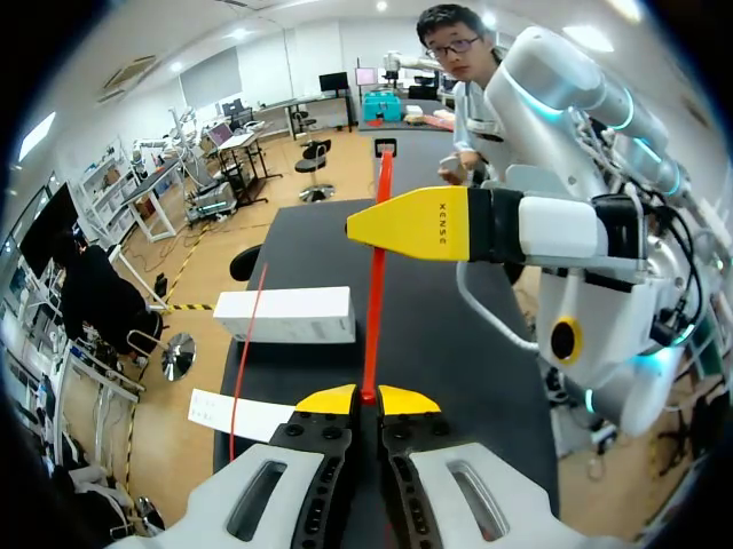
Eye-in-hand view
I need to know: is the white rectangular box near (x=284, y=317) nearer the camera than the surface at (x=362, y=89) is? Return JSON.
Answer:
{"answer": true}
